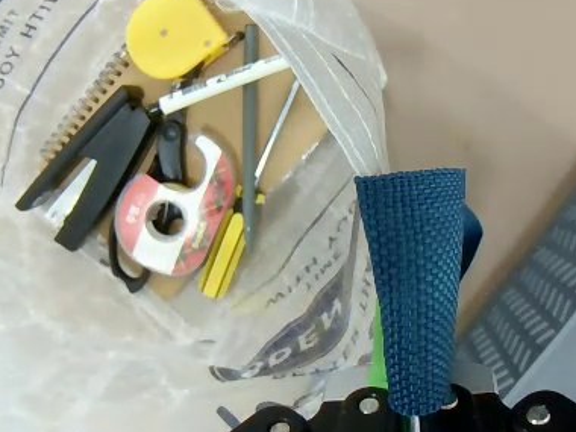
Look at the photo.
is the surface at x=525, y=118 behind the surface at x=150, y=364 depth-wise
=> no
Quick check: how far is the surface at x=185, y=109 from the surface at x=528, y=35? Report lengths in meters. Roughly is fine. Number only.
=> 0.24
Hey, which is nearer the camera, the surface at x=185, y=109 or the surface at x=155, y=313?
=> surface at x=185, y=109
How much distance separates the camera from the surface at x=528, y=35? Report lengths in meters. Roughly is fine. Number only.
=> 0.34
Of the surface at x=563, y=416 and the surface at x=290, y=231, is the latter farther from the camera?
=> yes
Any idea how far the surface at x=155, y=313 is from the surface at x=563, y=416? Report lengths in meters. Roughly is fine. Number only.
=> 0.35
